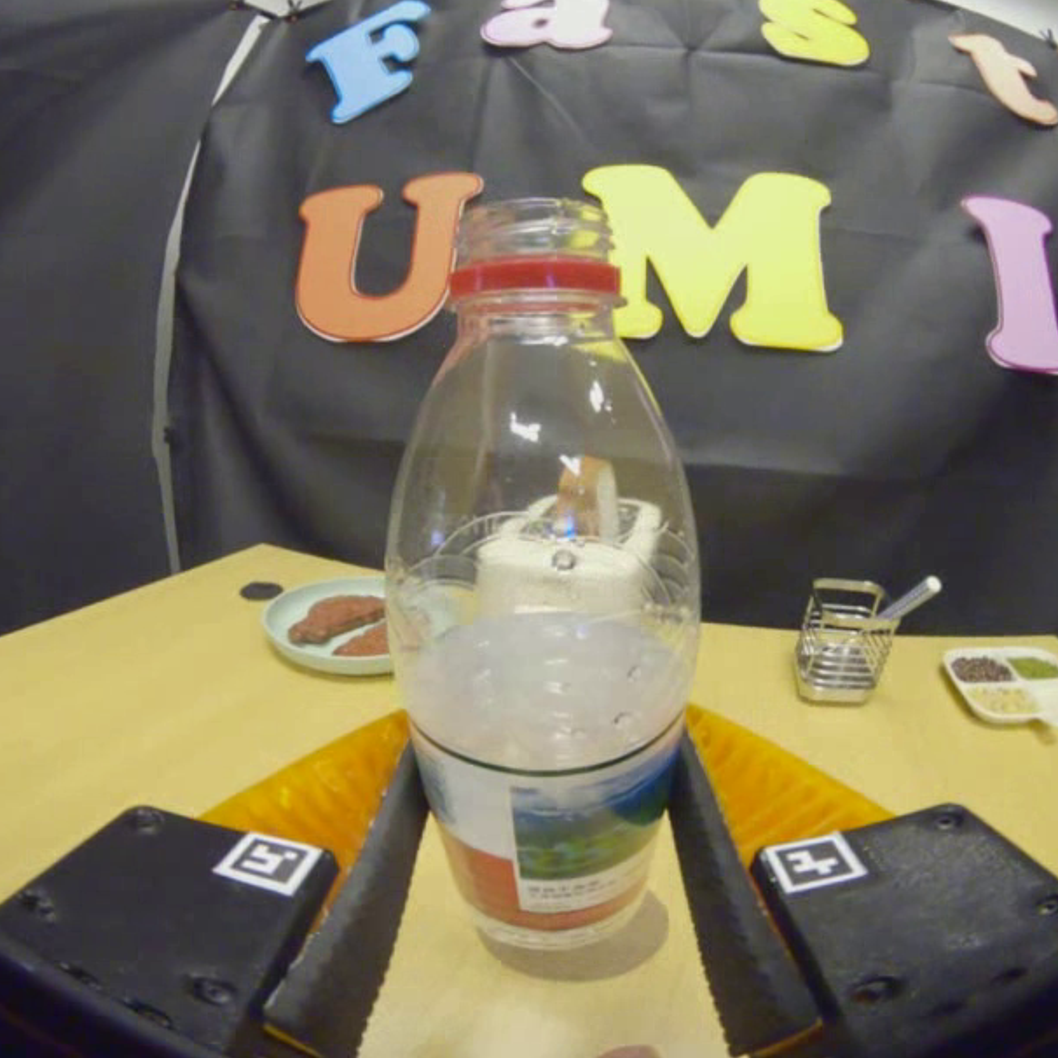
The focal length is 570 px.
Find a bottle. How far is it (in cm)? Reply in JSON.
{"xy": [540, 573], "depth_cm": 9.1}
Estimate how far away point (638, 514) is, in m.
0.095
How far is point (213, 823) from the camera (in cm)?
7.7
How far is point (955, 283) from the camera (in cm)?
56.3
